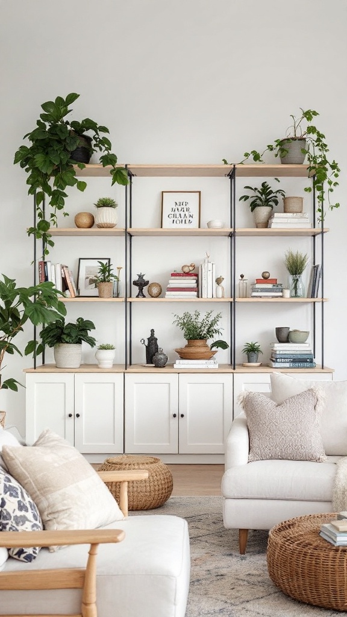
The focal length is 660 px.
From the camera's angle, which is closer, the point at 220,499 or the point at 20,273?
the point at 220,499

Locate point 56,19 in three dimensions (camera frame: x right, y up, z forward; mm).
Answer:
(-957, 2371, 5395)

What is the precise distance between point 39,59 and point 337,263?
116 inches

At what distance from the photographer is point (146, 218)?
17.8ft

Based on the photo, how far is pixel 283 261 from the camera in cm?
539

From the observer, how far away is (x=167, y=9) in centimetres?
536

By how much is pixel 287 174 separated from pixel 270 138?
34 centimetres

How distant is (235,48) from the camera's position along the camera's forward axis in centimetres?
536

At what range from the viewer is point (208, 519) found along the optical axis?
369 cm

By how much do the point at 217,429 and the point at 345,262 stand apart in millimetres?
1717

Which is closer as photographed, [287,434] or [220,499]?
[287,434]

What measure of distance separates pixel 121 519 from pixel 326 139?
3795 millimetres

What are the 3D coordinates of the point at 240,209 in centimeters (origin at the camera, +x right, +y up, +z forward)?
(55, 81, 538)

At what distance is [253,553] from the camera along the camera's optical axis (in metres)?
3.19

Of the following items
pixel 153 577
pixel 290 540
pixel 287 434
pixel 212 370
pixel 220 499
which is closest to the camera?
pixel 153 577

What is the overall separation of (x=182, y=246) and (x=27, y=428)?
74.8 inches

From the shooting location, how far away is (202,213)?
17.7 ft

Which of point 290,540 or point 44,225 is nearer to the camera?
point 290,540

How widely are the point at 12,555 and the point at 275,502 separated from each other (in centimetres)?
142

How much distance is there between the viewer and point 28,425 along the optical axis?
4957 mm

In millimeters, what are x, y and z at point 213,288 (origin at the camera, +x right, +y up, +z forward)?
(312, 153, 5125)

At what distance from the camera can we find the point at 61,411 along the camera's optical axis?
4.95m

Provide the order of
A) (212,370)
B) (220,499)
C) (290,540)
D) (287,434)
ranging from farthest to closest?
(212,370) > (220,499) > (287,434) > (290,540)
